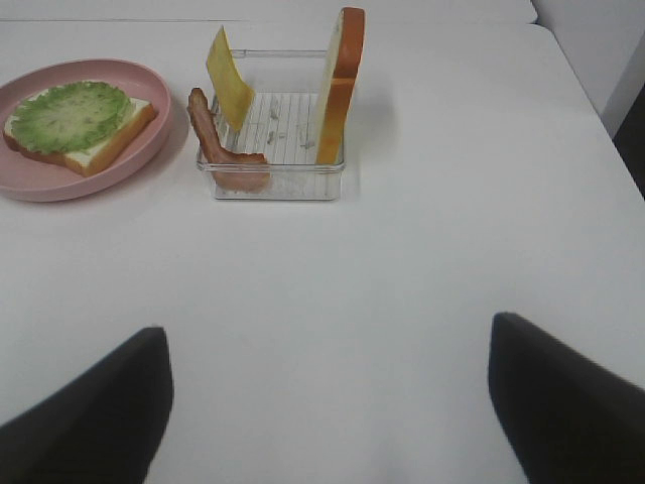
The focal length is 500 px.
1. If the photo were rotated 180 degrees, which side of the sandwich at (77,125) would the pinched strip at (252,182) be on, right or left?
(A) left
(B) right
A
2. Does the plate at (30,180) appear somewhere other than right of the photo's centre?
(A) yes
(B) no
A
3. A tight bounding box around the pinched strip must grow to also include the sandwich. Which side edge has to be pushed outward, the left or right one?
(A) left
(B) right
A
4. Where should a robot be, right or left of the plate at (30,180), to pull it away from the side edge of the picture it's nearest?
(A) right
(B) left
A
